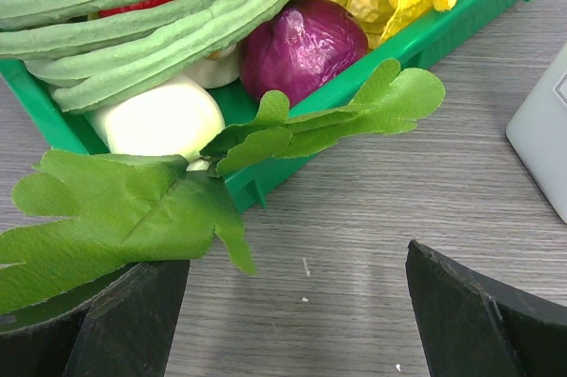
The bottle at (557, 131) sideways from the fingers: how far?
132 mm right

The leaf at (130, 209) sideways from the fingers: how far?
47 mm left

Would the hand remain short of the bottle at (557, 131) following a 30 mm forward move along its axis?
Yes

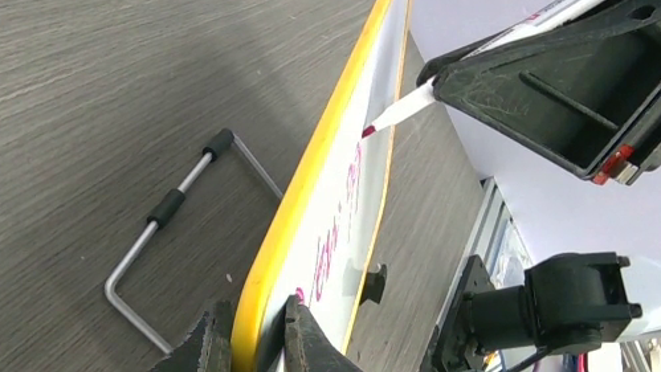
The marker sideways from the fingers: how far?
120 mm right

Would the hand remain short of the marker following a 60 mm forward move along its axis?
Yes

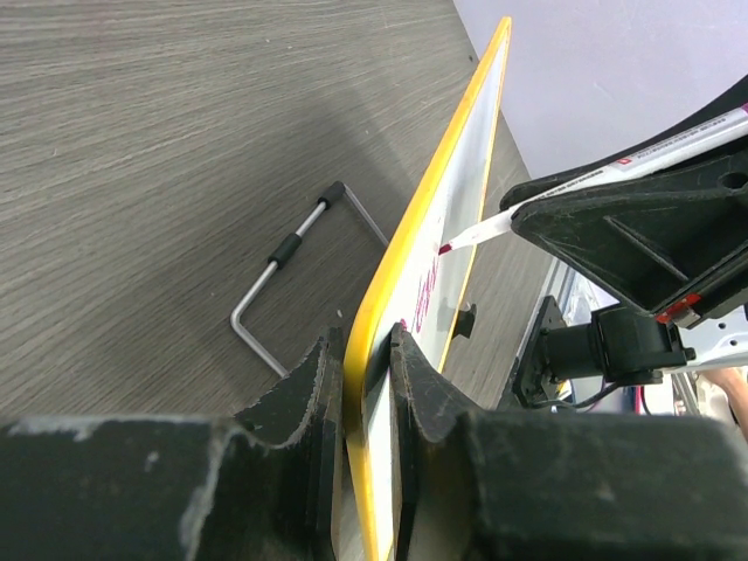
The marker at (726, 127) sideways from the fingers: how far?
137 mm right

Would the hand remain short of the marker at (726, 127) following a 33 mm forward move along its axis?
Yes

